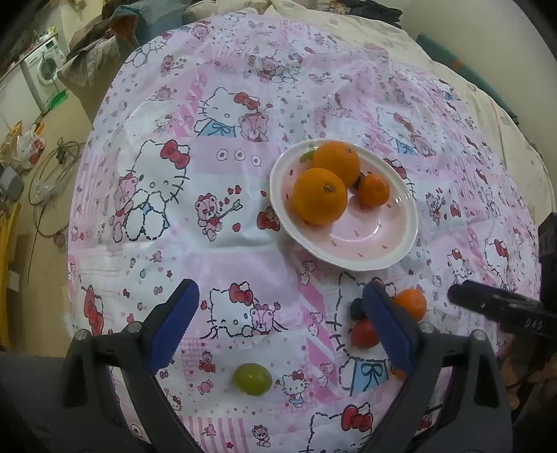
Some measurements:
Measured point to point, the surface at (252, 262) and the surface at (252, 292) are 3.0 centimeters apart.
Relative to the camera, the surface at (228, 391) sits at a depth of 14.7 centimeters.
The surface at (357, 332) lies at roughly 18.3 centimeters from the camera.
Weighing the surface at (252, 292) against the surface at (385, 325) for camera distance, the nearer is the surface at (385, 325).
